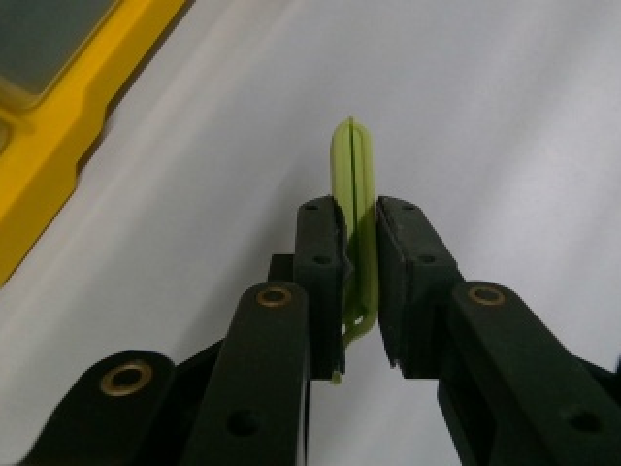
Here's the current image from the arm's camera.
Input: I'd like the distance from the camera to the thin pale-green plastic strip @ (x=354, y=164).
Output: 0.097 m
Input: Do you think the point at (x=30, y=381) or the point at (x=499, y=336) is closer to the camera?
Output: the point at (x=499, y=336)
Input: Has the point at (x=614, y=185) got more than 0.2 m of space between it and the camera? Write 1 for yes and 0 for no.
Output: 0
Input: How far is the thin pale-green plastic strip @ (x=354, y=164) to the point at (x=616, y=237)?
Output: 0.121 m
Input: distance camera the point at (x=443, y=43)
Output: 0.170 m
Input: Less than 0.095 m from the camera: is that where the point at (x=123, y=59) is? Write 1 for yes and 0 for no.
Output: 0
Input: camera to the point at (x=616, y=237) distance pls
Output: 0.153 m
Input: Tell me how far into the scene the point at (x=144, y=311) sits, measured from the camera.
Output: 0.164 m
